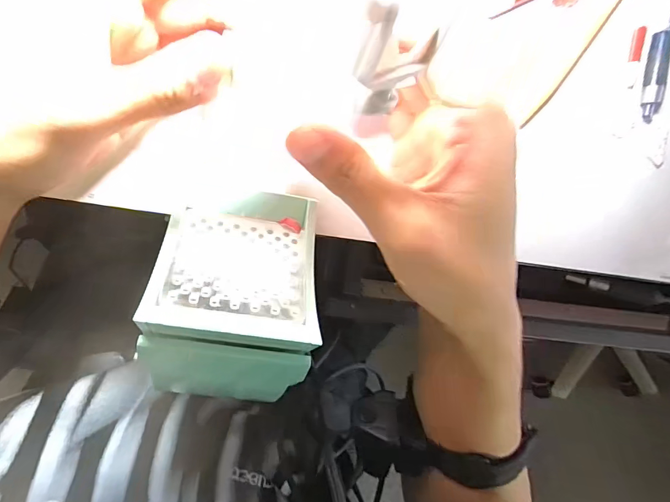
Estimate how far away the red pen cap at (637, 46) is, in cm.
26.3
